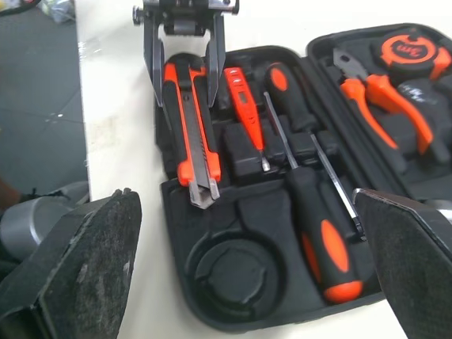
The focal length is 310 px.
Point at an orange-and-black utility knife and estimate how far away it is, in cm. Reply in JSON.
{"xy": [184, 88], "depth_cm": 25.2}
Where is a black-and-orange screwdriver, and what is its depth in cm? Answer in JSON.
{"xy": [324, 246], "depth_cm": 18.6}
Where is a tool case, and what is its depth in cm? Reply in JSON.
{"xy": [247, 279], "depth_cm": 18.5}
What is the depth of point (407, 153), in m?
0.239
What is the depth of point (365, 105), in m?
0.258
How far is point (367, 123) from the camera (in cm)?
24.3
